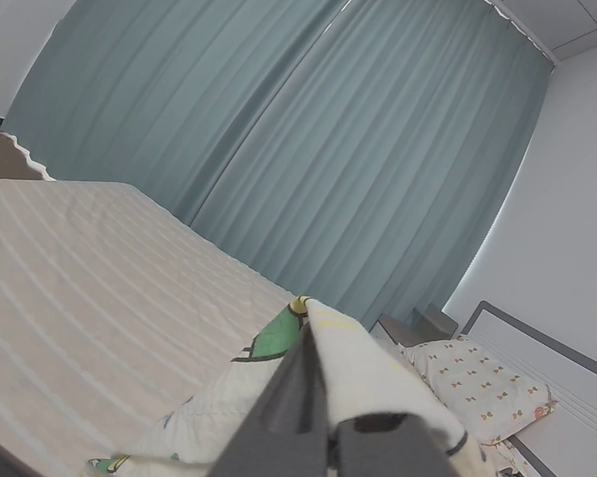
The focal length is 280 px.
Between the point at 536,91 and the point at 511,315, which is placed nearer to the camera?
the point at 511,315

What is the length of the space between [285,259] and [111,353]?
1.200 m

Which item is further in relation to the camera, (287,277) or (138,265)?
(287,277)

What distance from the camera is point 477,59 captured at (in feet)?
4.797

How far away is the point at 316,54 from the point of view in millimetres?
1421

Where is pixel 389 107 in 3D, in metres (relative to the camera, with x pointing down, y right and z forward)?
(-0.770, 0.544, 1.503)

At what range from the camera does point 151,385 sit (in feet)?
1.552

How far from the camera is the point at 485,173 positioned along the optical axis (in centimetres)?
162.2

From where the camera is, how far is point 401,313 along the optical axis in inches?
71.51

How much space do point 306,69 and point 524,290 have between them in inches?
68.51

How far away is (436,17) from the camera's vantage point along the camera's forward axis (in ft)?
4.566

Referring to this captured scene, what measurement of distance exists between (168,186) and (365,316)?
142.6cm

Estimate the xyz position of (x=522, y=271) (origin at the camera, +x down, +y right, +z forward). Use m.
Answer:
(0.242, 1.216, 1.294)

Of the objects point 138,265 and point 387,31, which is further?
point 387,31

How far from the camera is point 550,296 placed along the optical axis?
41.69 inches

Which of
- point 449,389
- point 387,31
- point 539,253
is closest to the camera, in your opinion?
point 449,389

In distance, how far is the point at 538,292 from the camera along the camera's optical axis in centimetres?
113.6

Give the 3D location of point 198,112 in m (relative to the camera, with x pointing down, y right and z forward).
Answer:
(-0.695, -0.588, 1.467)

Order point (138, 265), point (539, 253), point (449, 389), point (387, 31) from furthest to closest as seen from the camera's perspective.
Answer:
point (387, 31) → point (539, 253) → point (449, 389) → point (138, 265)

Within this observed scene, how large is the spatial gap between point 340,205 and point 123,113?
1.419 m

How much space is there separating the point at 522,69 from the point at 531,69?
0.413ft

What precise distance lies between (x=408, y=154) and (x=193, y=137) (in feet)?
4.196

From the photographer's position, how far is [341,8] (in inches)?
53.45
